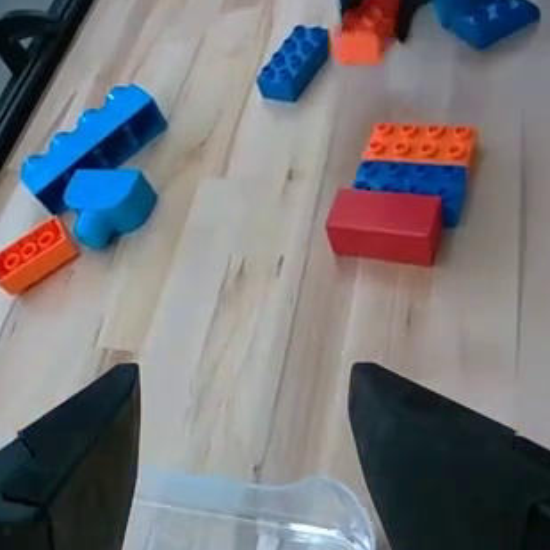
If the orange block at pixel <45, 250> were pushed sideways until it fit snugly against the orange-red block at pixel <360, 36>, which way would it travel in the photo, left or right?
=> right
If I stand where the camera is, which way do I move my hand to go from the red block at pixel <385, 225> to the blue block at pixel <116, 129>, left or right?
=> left
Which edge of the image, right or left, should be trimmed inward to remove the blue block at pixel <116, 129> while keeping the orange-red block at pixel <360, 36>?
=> left
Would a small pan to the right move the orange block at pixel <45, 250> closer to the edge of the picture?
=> yes
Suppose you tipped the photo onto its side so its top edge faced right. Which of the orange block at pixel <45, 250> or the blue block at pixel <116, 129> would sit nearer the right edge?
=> the blue block
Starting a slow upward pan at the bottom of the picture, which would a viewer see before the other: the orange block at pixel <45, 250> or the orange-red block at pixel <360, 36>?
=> the orange block
